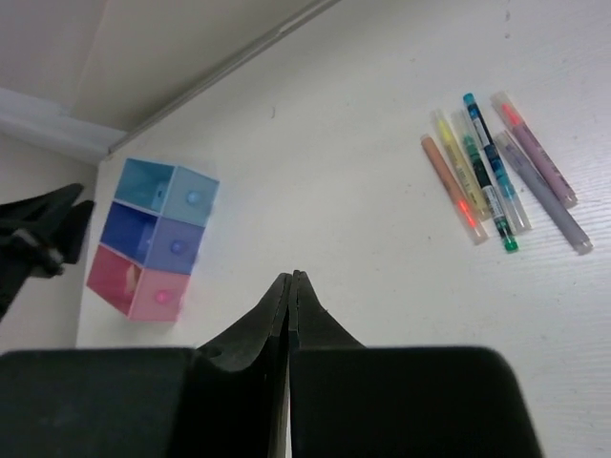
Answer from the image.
Of the surface at [26, 127] and the surface at [139, 223], the shallower in depth is the surface at [139, 223].
The distance from the camera to the surface at [370, 334] is 36.8 cm.
From the viewpoint of this photo, the surface at [161, 297] is 54.1 cm away.
The surface at [95, 167] has a depth from the camera of 91.8 cm.
